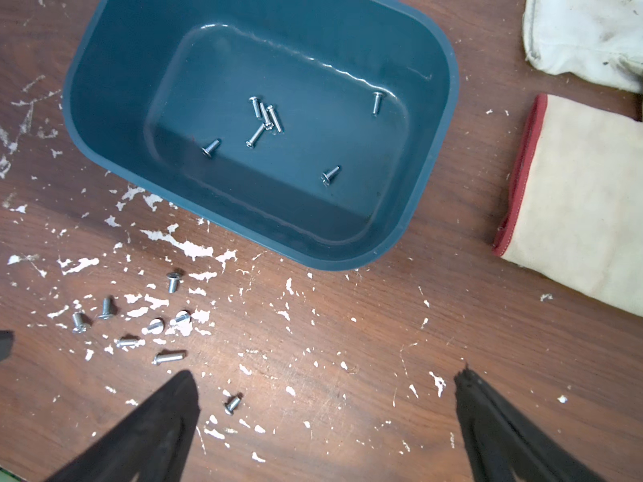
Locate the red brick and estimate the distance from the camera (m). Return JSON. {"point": null, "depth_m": null}
So how far is the spot at pixel (378,427) from the teal storage box @ (448,105)? (in m) Round it. Return JSON. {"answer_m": 0.22}
Compute the depth of the desktop @ (352,326) in camera coordinates. (in m) Round it. Return JSON. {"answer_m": 0.22}
